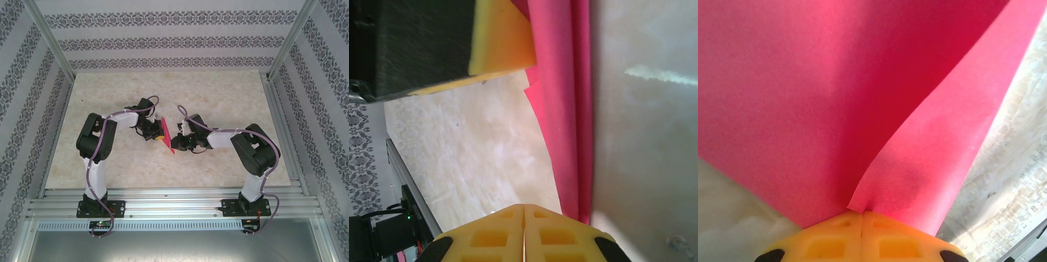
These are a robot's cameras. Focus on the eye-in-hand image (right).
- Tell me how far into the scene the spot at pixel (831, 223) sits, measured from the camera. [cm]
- Approximately 7.8cm.
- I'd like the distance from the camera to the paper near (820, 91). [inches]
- Approximately 2.2in.
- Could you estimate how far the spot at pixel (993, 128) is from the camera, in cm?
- Approximately 13.0cm.
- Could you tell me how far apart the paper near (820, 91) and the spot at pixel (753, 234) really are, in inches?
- Approximately 1.7in.
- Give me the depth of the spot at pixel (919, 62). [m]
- Approximately 0.071m.
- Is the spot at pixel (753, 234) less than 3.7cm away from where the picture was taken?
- No.
